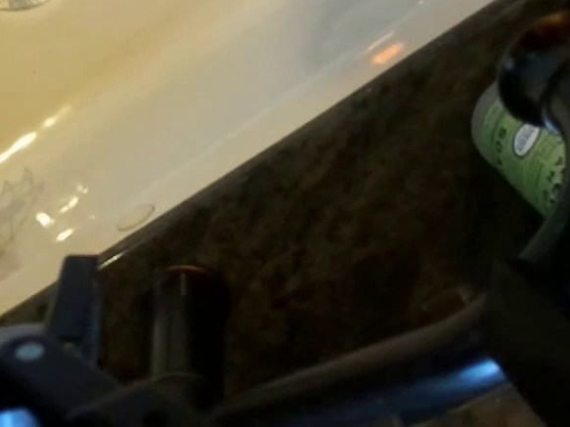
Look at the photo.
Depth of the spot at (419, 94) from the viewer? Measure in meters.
0.442 m

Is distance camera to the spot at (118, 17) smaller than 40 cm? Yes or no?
No

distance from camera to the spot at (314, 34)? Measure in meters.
0.597 m

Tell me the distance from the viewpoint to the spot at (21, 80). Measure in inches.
24.3 in

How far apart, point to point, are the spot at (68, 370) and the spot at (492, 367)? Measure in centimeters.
12.5 cm

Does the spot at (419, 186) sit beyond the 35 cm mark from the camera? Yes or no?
Yes

